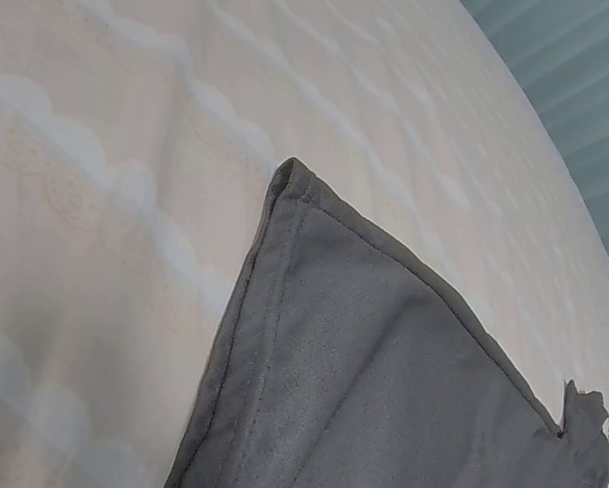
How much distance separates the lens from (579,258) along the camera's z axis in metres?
0.75

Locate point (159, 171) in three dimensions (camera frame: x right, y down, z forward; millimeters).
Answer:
(-57, -31, 157)

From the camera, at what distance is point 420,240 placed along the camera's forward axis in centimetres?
28.1

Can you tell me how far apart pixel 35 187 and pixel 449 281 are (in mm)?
264

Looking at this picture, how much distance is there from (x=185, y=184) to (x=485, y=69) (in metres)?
0.80

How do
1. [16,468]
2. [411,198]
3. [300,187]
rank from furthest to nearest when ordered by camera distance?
[411,198] > [300,187] > [16,468]

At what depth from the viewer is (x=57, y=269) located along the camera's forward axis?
114 millimetres

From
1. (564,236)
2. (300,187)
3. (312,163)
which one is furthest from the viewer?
(564,236)

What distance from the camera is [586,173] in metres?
1.51

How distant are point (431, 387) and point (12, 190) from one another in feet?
0.74

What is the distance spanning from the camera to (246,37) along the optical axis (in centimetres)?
24.4

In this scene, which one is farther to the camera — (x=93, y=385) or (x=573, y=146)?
(x=573, y=146)

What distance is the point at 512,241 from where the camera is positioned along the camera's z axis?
0.44m

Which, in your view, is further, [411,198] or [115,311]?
[411,198]

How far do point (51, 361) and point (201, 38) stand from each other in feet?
0.61

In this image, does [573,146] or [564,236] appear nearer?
[564,236]

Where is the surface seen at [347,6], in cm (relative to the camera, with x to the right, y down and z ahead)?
(4.8, -23.7, 39.0)

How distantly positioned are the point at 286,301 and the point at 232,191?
55mm

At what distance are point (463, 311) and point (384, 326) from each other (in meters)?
0.09

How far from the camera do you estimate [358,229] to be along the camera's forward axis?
0.724ft

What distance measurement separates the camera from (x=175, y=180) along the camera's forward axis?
161 mm

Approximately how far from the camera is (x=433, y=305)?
24.7 cm

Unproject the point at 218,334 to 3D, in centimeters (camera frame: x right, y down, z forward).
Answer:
(-3.2, 3.3, 14.7)
